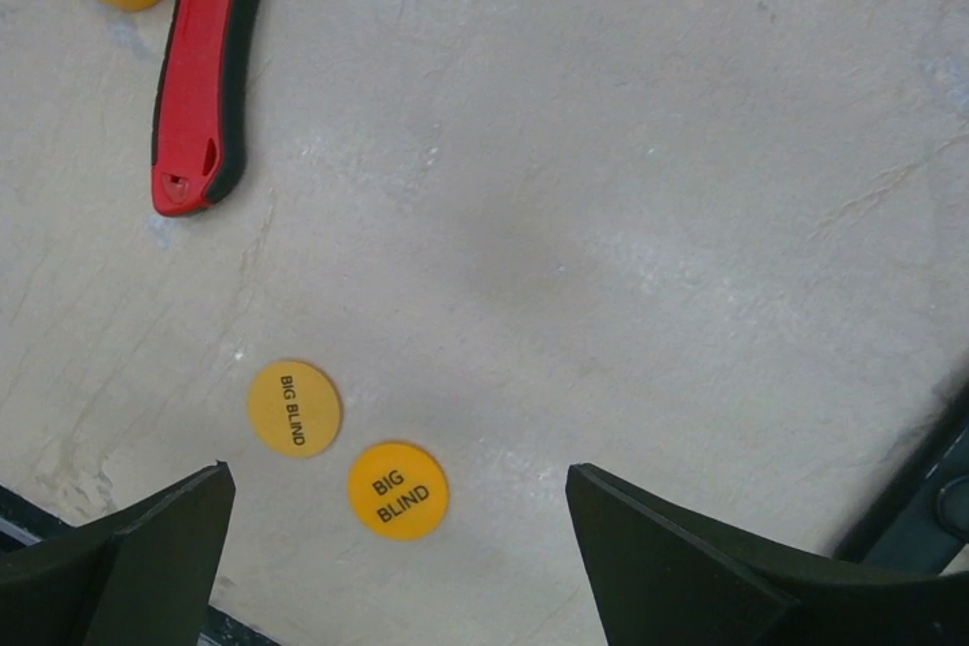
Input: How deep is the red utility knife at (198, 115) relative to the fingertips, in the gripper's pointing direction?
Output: 6.5 in
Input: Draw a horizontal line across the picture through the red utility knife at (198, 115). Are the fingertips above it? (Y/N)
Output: N
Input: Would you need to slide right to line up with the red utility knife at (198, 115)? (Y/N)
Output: N
